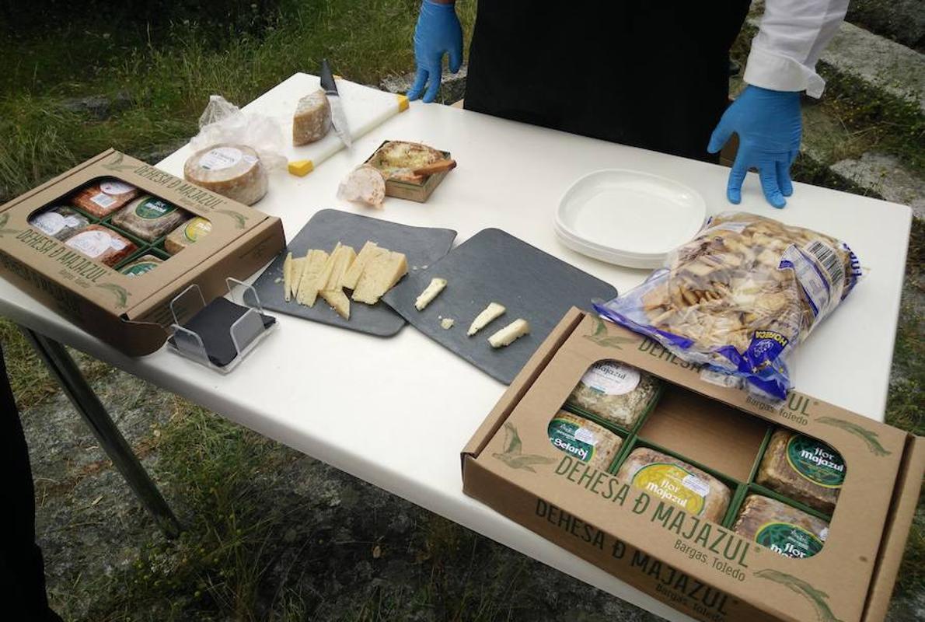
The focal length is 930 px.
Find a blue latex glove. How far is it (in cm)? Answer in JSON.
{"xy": [762, 141], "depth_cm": 138.4}
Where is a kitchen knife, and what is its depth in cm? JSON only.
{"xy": [335, 103], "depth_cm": 157.9}
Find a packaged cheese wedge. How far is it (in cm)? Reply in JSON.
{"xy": [676, 483], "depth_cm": 99.5}
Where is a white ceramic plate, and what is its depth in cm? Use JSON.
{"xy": [628, 217], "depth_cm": 138.4}
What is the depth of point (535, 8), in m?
1.553
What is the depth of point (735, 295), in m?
1.141
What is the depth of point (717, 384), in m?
1.055
